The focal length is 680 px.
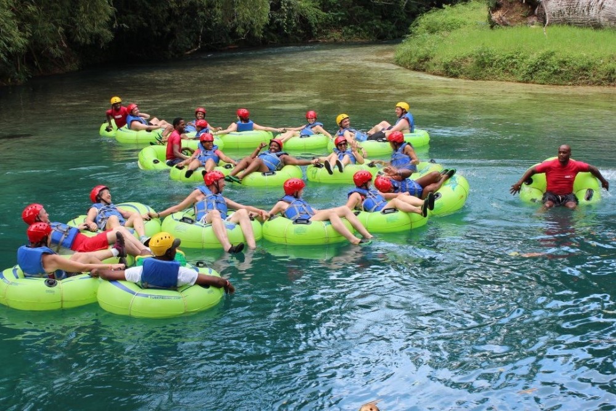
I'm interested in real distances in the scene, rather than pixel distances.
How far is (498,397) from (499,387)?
15 cm

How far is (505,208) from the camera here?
35.8ft

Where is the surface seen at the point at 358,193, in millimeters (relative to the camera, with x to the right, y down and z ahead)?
(774, -190, 10414)

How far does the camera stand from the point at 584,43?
867 inches

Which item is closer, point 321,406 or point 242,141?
point 321,406

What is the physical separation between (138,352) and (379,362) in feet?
8.03

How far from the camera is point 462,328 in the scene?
712cm

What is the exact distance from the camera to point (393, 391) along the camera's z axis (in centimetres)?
615

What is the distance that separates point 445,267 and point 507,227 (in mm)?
1878

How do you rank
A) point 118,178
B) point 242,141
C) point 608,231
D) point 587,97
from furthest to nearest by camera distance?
point 587,97, point 242,141, point 118,178, point 608,231

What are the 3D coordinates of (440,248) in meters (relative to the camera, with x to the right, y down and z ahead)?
(1.85, 0.59, 9.42)

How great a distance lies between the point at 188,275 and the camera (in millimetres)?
7621

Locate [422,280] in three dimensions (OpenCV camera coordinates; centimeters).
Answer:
(142, 92, 835)

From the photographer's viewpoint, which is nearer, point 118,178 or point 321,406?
point 321,406

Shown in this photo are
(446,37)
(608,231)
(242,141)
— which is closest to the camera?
(608,231)

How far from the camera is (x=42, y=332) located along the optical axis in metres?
7.32

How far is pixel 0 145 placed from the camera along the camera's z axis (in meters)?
16.2

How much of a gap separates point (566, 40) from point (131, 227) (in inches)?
710

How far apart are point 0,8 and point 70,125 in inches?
141

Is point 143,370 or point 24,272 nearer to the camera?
point 143,370

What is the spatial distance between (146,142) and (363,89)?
9.29 meters

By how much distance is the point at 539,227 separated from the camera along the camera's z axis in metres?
9.98

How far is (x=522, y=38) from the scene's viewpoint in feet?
77.5
